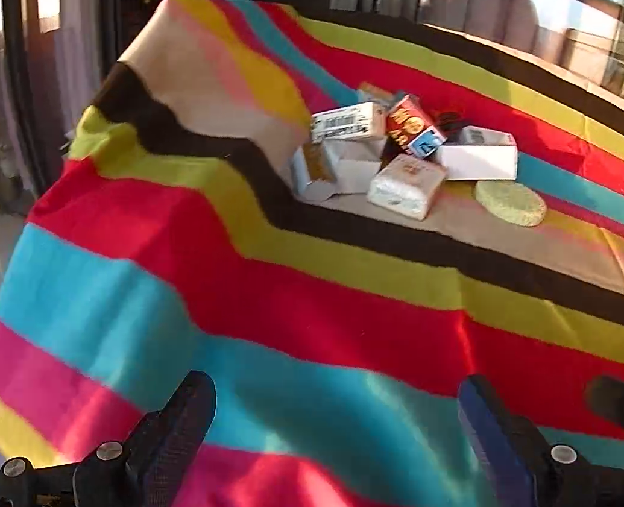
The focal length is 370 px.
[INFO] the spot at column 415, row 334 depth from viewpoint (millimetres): 204
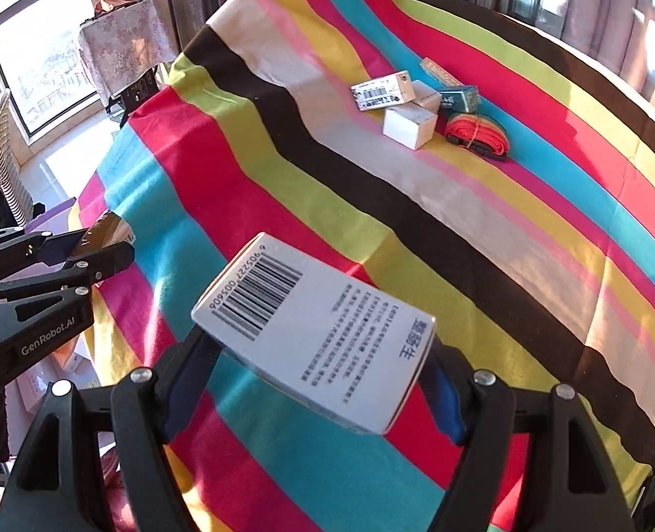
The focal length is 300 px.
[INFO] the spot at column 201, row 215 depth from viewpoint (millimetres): 237
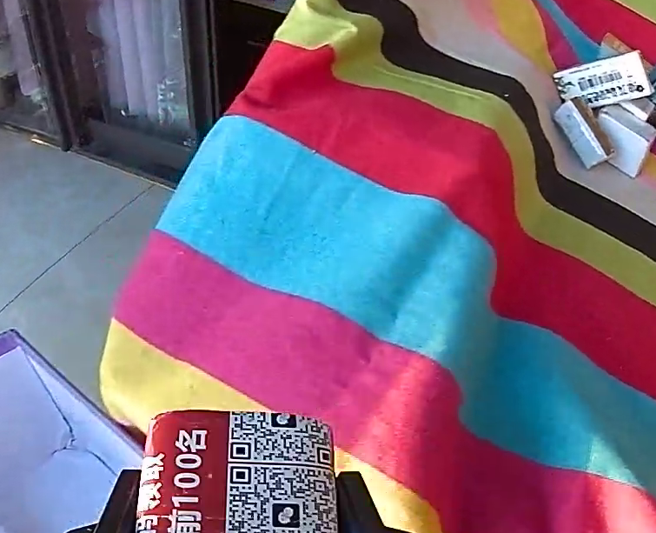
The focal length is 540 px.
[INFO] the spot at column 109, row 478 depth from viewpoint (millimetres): 286
